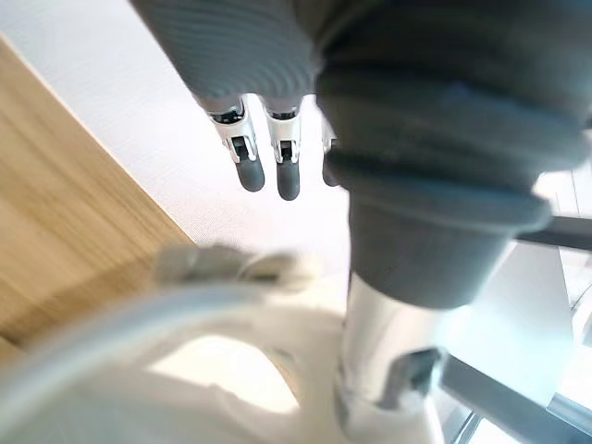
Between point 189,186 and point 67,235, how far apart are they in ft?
0.158

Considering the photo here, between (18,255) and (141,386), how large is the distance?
6.7 cm

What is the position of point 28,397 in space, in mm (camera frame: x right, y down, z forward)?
(-91, 56, 91)

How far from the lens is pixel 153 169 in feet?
0.387

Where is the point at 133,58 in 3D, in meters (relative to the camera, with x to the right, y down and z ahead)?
(-0.064, -0.064, 0.105)

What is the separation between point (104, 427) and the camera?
0.335 feet

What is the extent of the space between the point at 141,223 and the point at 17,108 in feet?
0.167

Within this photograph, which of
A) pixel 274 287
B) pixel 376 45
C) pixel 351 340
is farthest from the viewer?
pixel 274 287

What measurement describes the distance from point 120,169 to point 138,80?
3.5 cm

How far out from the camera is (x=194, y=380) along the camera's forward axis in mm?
132

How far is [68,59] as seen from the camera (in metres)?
0.094

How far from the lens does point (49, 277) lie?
0.098m

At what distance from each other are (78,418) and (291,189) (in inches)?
4.98

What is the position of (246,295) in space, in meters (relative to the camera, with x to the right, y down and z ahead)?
(-0.034, 0.039, 0.164)

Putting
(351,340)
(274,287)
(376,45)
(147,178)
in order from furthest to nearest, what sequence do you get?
(274,287) > (147,178) > (351,340) > (376,45)

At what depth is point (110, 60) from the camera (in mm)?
101

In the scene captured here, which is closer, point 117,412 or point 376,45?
point 376,45

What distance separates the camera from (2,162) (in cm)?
8.7

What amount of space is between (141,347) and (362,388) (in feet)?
0.304

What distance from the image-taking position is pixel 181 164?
0.125 meters

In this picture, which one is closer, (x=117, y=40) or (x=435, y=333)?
(x=435, y=333)

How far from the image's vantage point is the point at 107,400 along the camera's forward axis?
0.349ft

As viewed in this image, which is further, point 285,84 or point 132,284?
point 132,284
